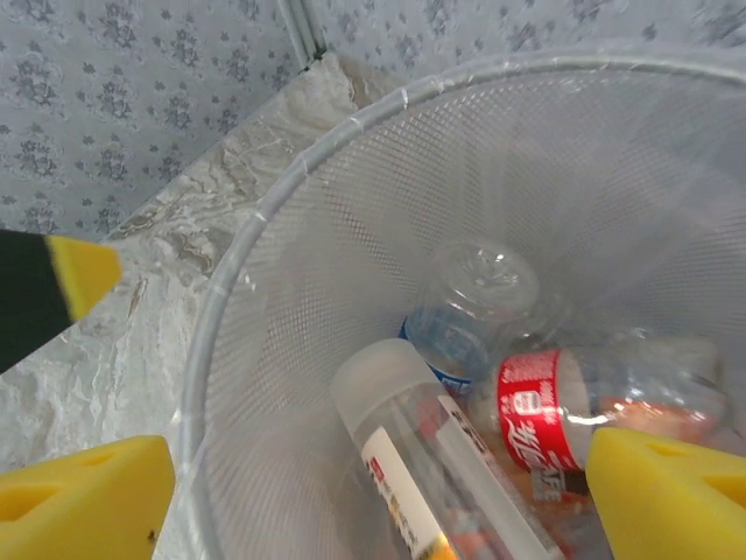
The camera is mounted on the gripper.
[request] how much to move the arm left or right and up or down so it lines up with the bin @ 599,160
[cm]
[reply] 10.8 centimetres right, 3.1 centimetres up
[request] Would the hand remain short of the bin following a 7 centimetres forward move along its axis?
[reply] Yes
[request] How much does the wrist need to advance for the fingertips to be even with the bottle @ 480,288 in cm?
[reply] 16.6 centimetres
